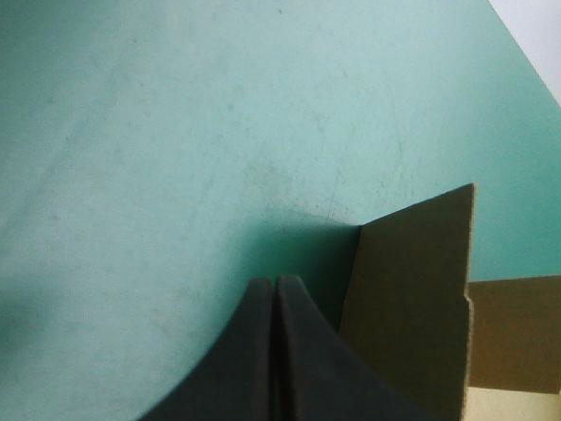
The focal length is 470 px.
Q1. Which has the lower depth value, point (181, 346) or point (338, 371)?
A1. Point (338, 371).

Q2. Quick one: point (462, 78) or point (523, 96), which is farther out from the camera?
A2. Point (523, 96).

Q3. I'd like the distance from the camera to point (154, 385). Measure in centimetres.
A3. 22.1cm.

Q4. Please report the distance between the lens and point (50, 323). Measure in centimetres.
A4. 19.6cm.

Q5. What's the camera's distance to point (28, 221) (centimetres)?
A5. 19.4cm.

